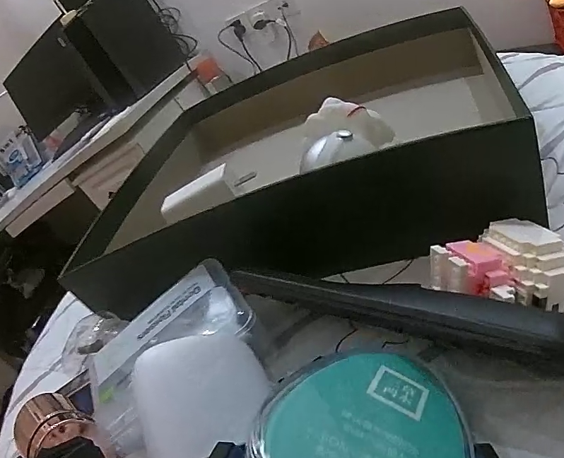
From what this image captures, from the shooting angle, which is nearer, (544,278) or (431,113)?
(544,278)

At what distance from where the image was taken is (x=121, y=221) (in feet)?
1.067

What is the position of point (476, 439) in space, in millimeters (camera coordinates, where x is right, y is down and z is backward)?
(58, 62, -111)

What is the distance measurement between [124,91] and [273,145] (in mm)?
1086

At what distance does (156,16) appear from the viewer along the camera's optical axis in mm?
1342

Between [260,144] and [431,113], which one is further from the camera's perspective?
[260,144]

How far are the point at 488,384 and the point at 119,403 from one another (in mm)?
155

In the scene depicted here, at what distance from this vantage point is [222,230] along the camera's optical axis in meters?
0.204

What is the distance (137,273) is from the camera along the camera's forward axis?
0.779ft

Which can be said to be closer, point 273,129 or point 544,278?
point 544,278

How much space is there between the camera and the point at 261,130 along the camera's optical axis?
0.418 m

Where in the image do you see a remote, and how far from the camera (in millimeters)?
[430, 319], 107 millimeters

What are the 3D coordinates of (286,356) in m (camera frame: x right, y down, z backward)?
(0.002, 0.054, -0.180)

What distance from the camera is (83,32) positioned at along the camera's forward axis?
1151mm

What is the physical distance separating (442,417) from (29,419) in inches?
7.79

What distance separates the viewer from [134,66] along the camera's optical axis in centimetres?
125.8

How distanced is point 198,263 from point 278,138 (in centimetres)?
19.3

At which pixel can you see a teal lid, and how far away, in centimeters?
[362, 448], 8.5 centimeters

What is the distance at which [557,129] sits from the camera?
0.691 feet
